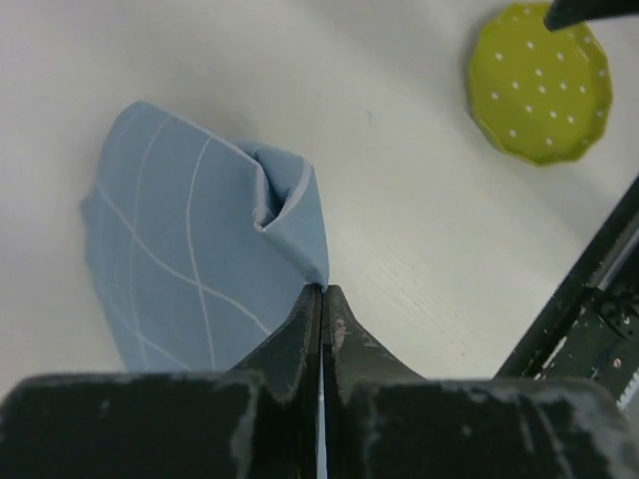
Am I right that the spot at column 343, row 283 is closer to the camera than the spot at column 340, row 337, or not?
(A) No (B) Yes
-> A
Between the spot at column 134, row 121 and the spot at column 323, row 286, which is nearer the lens?
(A) the spot at column 134, row 121 (B) the spot at column 323, row 286
-> B
Tell me how far into the scene the spot at column 31, row 149 sits, measured from the camera.
(A) 21.9 cm (B) 70.8 cm (C) 39.3 cm
-> C
